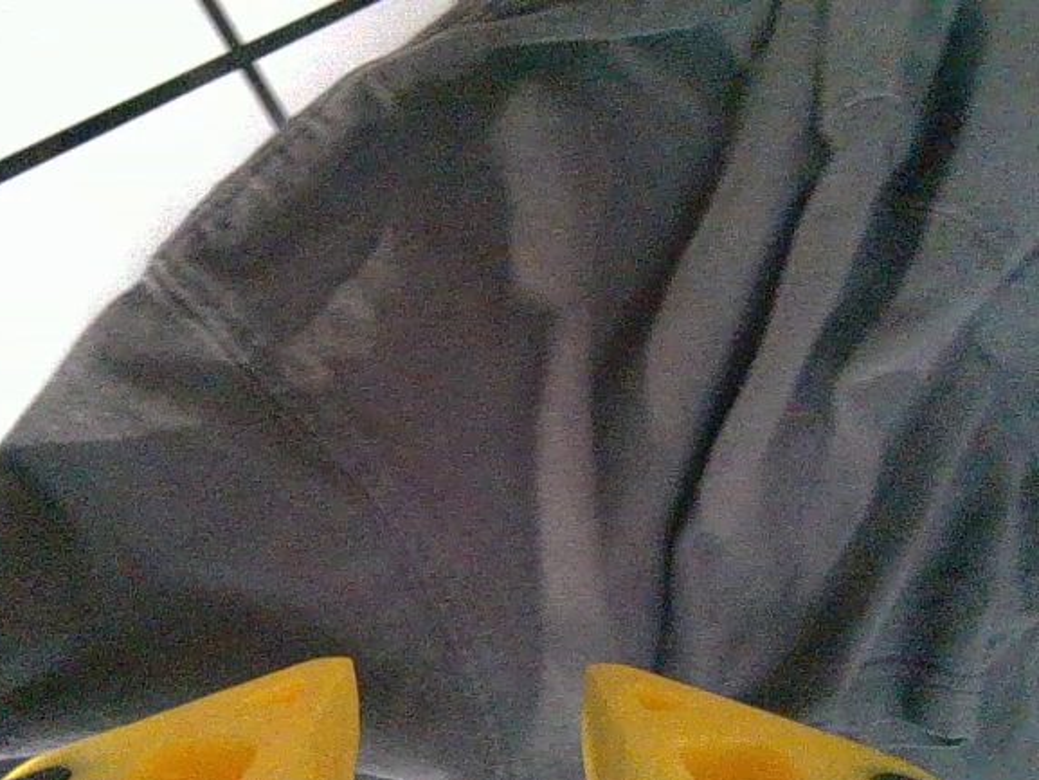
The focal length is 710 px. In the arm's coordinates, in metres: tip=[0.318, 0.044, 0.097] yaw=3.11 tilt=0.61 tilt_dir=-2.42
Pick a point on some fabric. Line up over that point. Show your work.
Fabric: pixel (609, 334)
Where the gripper would land: (316, 569)
Error right in the picture: about 0.089 m
Error up in the picture: about 0.057 m
Picture right, in the arm's axes = (cos(yaw), sin(yaw)) = (cos(3.11), sin(3.11)) = (-1.000, 0.032)
Picture up, in the arm's axes = (-sin(yaw), cos(yaw)) = (-0.032, -1.000)
Move = error right * picture right + error up * picture up = 0.089 * (-1.000, 0.032) + 0.057 * (-0.032, -1.000) = (-0.091, -0.054) m
Target = tip + move = (0.318, 0.044) + (-0.091, -0.054) = (0.227, -0.010) m
Distance to move = sqrt((-0.091)^2 + (-0.054)^2) = 0.106 m
Lined up before moving (within 0.02 m)? 0.106 >= 0.02, so no
